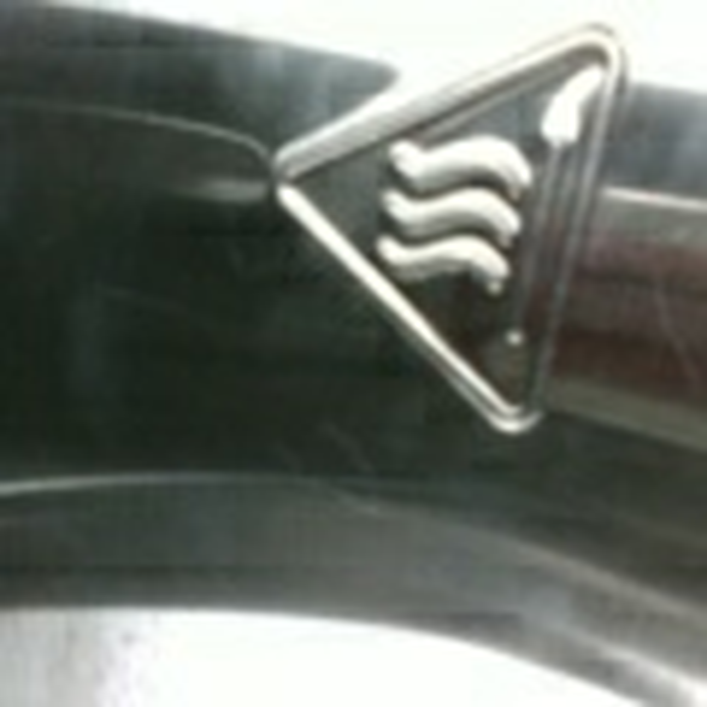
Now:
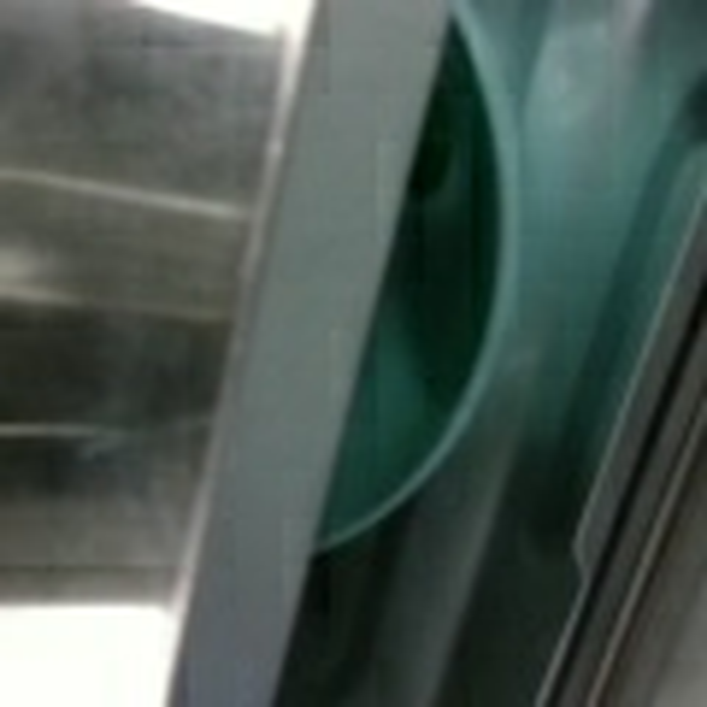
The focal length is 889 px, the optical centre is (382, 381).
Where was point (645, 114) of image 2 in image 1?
out of view
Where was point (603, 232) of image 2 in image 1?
out of view
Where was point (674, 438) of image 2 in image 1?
out of view
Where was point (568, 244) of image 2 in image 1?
out of view
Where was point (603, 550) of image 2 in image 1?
out of view
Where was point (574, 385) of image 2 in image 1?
out of view
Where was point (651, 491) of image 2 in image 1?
out of view
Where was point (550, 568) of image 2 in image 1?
out of view
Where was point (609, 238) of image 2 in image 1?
out of view
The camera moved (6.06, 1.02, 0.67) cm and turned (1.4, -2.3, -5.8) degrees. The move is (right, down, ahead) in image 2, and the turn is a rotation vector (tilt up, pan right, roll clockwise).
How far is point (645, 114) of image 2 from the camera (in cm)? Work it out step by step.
Match in image 1: out of view, so can't triangulate
Estimated depth ≈ 16.6 cm
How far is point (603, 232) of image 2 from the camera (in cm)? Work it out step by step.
Match in image 1: out of view, so can't triangulate
Estimated depth ≈ 17.4 cm
